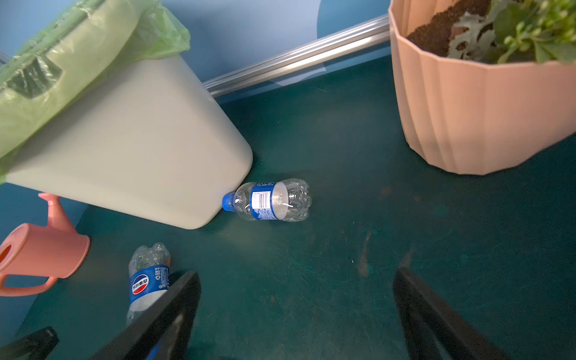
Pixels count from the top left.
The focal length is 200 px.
Under the rule 'ignore the peach flowerpot at pixel <483, 115> unless it is the nearer of it and the blue-labelled bottle at pixel <280, 200> to the lens', is the peach flowerpot at pixel <483, 115> ignored?
no
Suppose the wrist-camera picture is spun 180 degrees. Of the peach flowerpot at pixel <483, 115> or the pink watering can at pixel <57, 250>, which ends up closer to the image's bottom?
the peach flowerpot
Suppose a haze effect is added that grows stronger toward the top of the picture; which of the peach flowerpot at pixel <483, 115> or the blue-labelled bottle at pixel <280, 200> looks hazier?
the peach flowerpot
Going sideways from the right border of the picture to the blue-labelled bottle at pixel <280, 200>, would the path cross the pink watering can at pixel <57, 250>'s horizontal position?
no
After turning the image a quarter turn clockwise, would the peach flowerpot at pixel <483, 115> sit above or below the pink watering can at pixel <57, 250>?
below
Compared with the peach flowerpot at pixel <483, 115>, does the pink watering can at pixel <57, 250> need the focus ring turned more toward minimum focus?
no
